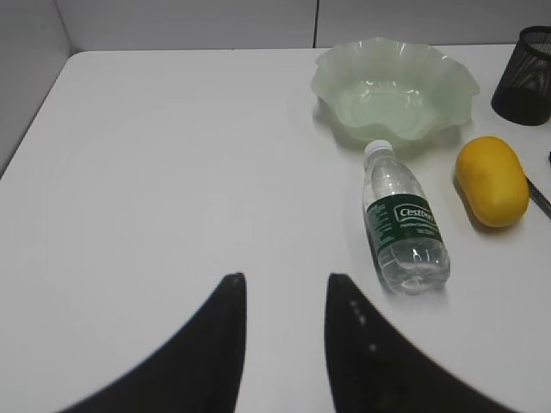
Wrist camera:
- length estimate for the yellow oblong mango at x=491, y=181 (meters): 0.100
